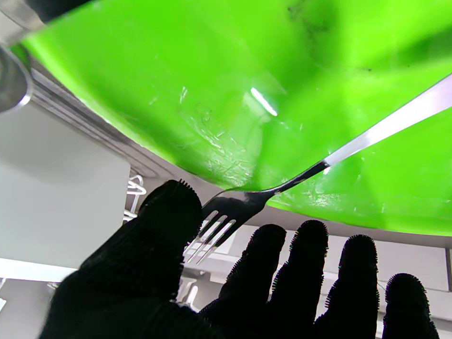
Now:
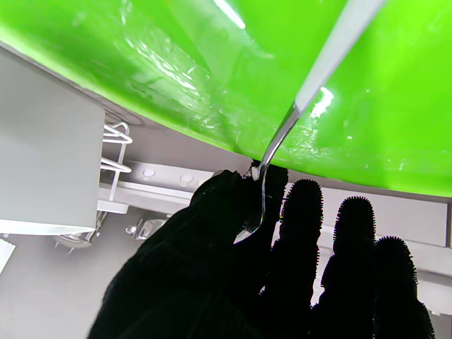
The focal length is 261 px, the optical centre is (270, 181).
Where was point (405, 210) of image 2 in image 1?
[405, 256]
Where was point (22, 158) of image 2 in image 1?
[61, 207]
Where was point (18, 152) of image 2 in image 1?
[58, 202]
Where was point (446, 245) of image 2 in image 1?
[450, 290]
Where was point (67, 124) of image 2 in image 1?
[100, 177]
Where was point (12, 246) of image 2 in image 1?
[2, 301]
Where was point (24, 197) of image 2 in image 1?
[59, 243]
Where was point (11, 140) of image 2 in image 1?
[54, 191]
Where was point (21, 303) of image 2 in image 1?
out of view
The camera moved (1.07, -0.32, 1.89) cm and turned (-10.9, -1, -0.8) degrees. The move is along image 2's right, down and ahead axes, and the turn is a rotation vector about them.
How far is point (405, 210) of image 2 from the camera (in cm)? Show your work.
Match in image 1: (405, 256)
Lens distortion: small
With the camera's turn undone = (405, 256) rotated by (10.9, 1, 0.8) degrees = (405, 207)
Shift in y = 207 - 210 = -3 px, too small to triangulate
Estimated depth ≈ 34.3 cm
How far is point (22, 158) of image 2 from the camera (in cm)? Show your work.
Match in image 1: (61, 207)
Lens distortion: small
With the camera's turn undone = (61, 207) rotated by (10.9, 1, 0.8) degrees = (68, 154)
Shift in x = 68 - 22 = 46 px
Pixels from centre = 68 - 270 = -202 px
Depth = (focal length × move right - pixels from centre × move ahead) / shift = (261 × 1.07 - (-202) × 1.89) / 46 = (279.27 - (-381.78)) / 46 = 661.05 / 46 = 14.4 cm
